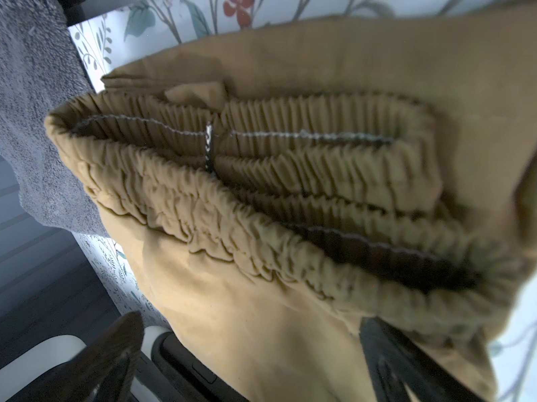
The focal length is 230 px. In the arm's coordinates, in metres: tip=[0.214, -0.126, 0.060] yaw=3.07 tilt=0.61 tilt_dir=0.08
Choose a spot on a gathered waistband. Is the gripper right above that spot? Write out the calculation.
Gathered waistband: pixel (256, 208)
Spot straight below the gripper: (285, 271)
Error right in the picture ≈ -0.009 m
Error up in the picture ≈ 0.041 m
Picture right, in the arm's axes = (cos(yaw), sin(yaw)) = (cos(3.07), sin(3.07)) = (-0.997, 0.072)
Picture up, in the arm's axes = (-sin(yaw), cos(yaw)) = (-0.072, -0.997)
Move = error right · picture right + error up · picture up = -0.009 · (-0.997, 0.072) + 0.041 · (-0.072, -0.997) = (0.006, -0.042) m
Target = tip + move = (0.214, -0.126) + (0.006, -0.042) = (0.220, -0.168) m
Length of the move = √(0.006² + (-0.042)²) = 0.042 m
Lined up (within 0.02 m)? 0.042 ≥ 0.02, so no
